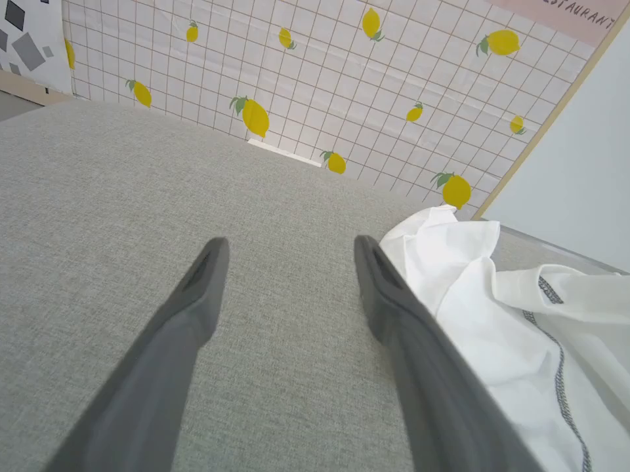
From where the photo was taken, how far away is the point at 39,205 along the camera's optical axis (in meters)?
0.21

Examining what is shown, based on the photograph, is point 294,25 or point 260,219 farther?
point 294,25

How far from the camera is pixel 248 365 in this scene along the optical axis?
177mm

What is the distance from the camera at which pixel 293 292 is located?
8.87 inches

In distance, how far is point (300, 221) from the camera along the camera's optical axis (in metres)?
0.29

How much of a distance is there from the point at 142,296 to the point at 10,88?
1224mm

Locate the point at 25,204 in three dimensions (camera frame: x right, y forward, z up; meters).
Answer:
(-0.211, 0.208, 0.023)

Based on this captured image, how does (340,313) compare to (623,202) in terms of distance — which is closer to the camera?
(340,313)

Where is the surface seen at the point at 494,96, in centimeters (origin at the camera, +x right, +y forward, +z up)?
(41.4, 77.1, 32.6)

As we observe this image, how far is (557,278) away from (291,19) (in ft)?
2.41

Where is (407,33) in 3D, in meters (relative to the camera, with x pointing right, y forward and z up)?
(0.205, 0.713, 0.450)

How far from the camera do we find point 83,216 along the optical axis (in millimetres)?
217

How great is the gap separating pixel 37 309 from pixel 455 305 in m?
0.27

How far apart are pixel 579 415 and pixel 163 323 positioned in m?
0.28

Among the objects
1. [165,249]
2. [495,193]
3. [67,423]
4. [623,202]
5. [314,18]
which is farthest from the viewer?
[623,202]

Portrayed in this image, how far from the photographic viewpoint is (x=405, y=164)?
2.924 feet

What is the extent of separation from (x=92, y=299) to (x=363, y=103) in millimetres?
779

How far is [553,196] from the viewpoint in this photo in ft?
3.55

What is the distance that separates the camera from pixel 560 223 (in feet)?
3.72

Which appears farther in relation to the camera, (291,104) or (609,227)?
(609,227)

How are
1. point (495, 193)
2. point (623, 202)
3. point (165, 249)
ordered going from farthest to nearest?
1. point (623, 202)
2. point (495, 193)
3. point (165, 249)

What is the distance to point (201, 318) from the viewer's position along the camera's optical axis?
0.274 feet

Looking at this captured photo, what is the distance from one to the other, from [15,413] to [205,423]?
84 millimetres
